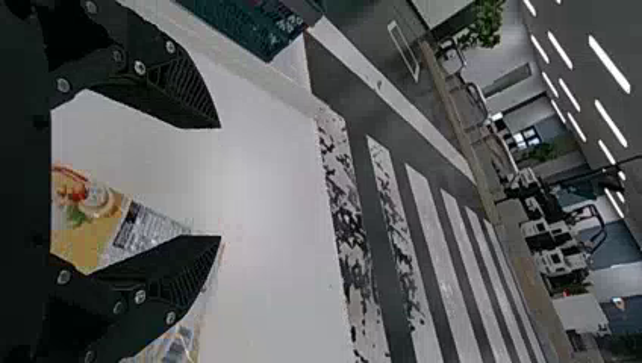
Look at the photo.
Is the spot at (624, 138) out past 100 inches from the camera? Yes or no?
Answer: Yes
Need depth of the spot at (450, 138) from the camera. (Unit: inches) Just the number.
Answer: 239.6
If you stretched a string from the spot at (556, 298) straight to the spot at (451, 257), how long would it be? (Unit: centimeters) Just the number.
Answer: 537.4
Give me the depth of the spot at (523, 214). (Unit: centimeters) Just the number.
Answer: 598.8
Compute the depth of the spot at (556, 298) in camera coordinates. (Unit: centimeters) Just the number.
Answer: 700.2
